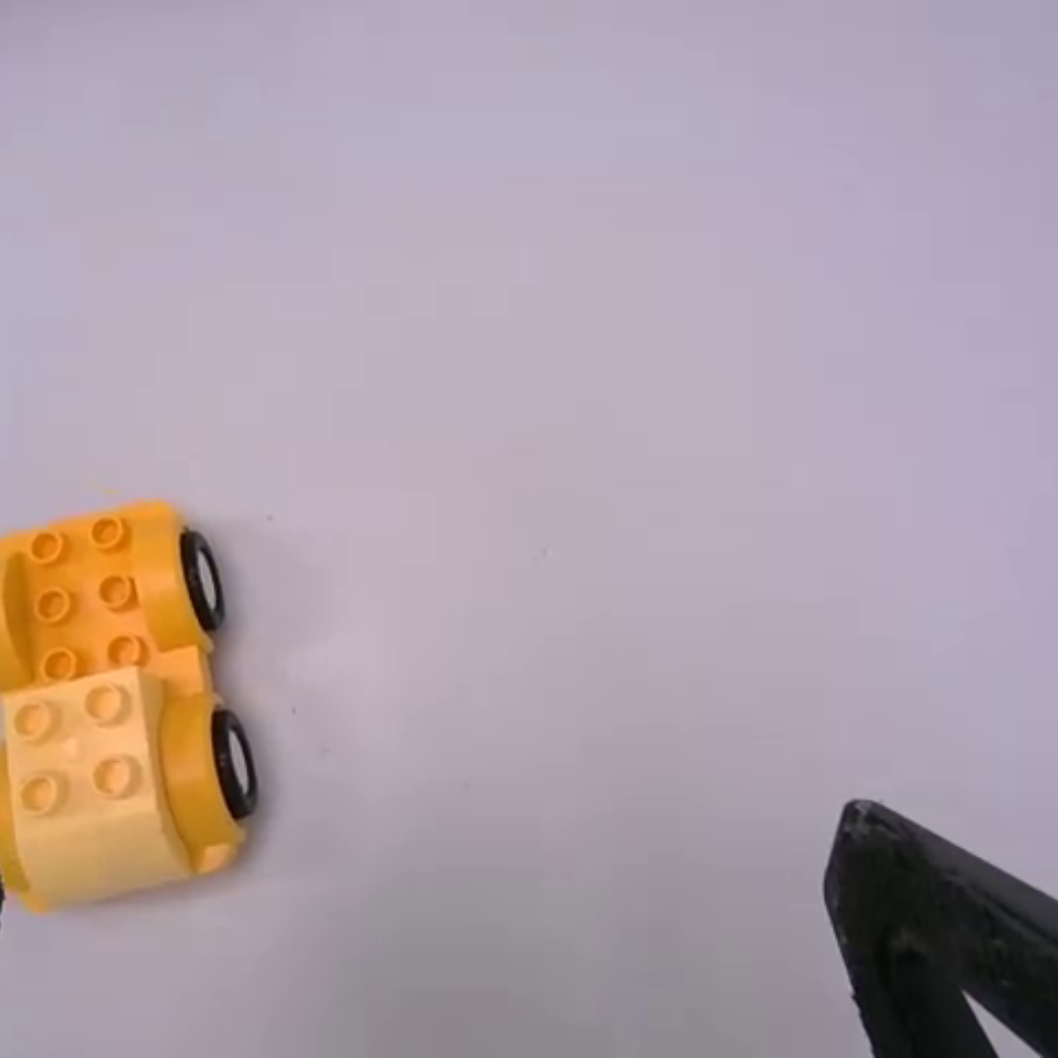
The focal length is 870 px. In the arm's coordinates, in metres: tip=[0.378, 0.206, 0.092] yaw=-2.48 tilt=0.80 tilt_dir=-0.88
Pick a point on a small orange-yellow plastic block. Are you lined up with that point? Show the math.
Small orange-yellow plastic block: pixel (95, 827)
Where the gripper would land, going straight down: (427, 852)
Gap right in the image ≈ -0.071 m
Gap up in the image ≈ 0.005 m
Image right, in the arm's axes = (cos(yaw), sin(yaw)) = (cos(-2.48), sin(-2.48)) = (-0.789, -0.614)
Image up, in the arm's axes = (-sin(yaw), cos(yaw)) = (0.614, -0.789)
Move = gap right × image right + gap up × image up = -0.071 × (-0.789, -0.614) + 0.005 × (0.614, -0.789) = (0.059, 0.040) m
Target = tip + move = (0.378, 0.206) + (0.059, 0.040) = (0.437, 0.246) m
Distance to move = √(0.059² + 0.040²) = 0.071 m
Lined up (within 0.02 m)? 0.071 ≥ 0.02, so no
